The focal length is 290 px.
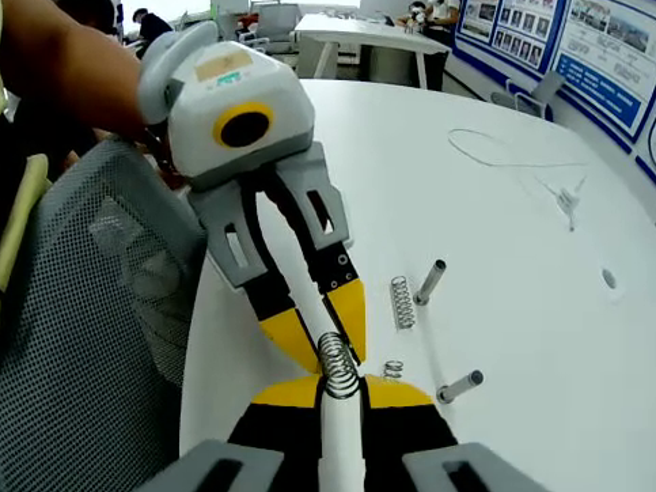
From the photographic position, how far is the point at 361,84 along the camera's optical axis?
2.295 feet

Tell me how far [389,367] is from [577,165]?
815 millimetres

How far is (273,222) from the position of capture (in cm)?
33.6

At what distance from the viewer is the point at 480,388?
0.704ft

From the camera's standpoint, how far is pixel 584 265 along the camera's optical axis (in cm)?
31.8

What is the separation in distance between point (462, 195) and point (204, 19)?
14.685 feet

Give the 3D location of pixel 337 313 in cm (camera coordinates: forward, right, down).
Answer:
(15.1, 0.5, 3.6)

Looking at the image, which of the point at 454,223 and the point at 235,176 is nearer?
the point at 235,176

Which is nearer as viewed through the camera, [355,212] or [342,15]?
[355,212]

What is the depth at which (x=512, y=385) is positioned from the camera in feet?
0.699

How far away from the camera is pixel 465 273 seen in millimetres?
301

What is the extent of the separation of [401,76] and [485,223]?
2772 millimetres

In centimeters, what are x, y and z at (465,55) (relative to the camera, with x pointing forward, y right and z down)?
(310.0, 193.9, -276.1)

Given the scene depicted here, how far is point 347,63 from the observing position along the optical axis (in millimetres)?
3573

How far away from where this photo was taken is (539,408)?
0.631 ft

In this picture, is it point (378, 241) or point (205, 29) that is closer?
point (205, 29)

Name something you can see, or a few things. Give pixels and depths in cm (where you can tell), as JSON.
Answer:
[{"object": "small spring", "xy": [393, 370], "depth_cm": 22.5}, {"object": "mesh chair", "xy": [107, 355]}, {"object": "loose spring", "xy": [404, 301], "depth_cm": 26.8}]

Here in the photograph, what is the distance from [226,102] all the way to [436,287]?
26.5 centimetres
